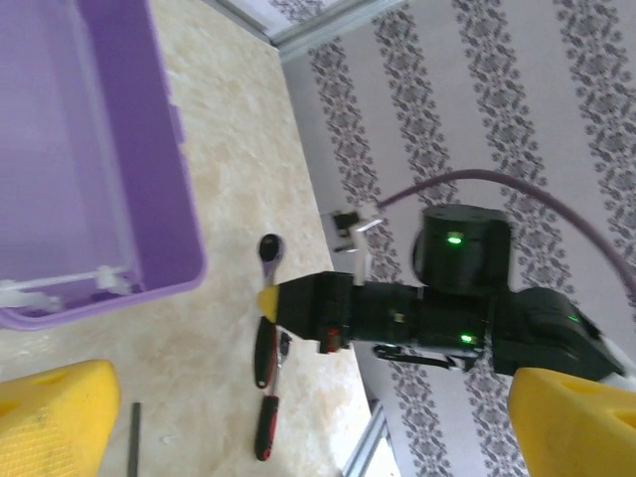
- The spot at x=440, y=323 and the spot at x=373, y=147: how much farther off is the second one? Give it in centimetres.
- 40.9 cm
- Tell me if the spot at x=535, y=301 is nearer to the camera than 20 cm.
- no
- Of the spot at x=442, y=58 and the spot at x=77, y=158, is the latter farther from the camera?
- no
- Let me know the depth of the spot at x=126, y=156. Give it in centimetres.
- 33.8 cm
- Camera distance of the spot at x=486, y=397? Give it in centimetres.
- 68.8 cm
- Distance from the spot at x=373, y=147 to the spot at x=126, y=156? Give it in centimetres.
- 48.6 cm
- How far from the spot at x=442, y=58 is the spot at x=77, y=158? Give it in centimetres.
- 59.2 cm
